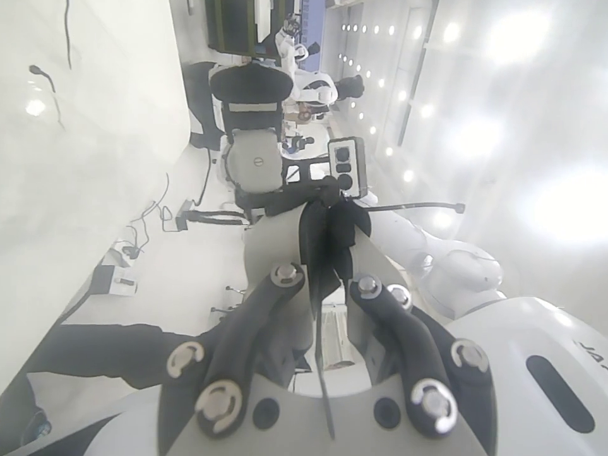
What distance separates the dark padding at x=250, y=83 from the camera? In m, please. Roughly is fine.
0.19
